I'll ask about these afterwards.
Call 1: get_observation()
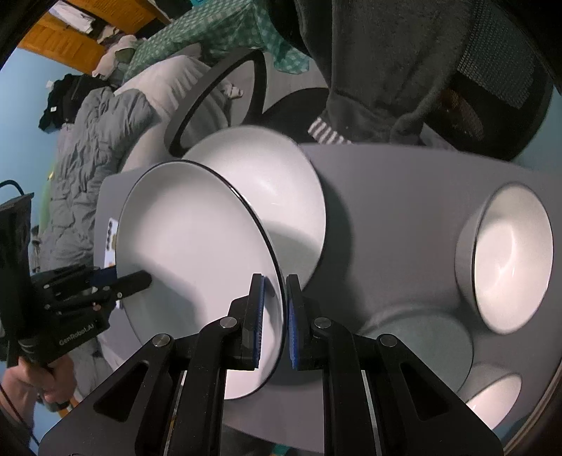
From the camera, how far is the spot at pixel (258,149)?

About 6.8 inches

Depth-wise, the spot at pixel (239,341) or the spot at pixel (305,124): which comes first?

The spot at pixel (239,341)

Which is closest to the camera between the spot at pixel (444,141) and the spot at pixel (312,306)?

The spot at pixel (312,306)

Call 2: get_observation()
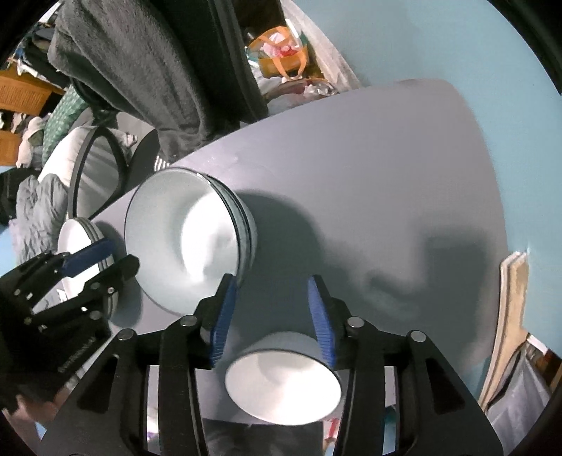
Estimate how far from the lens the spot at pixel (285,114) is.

About 7.9 inches

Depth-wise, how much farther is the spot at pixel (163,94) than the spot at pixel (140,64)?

About 3.3 inches

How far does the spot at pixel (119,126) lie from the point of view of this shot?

About 42.0 inches

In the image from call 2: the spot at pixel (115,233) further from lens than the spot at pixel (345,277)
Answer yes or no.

Yes

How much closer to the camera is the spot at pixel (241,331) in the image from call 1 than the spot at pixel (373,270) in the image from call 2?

4.6 inches

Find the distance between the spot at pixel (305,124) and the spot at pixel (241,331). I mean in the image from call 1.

About 17.1 inches

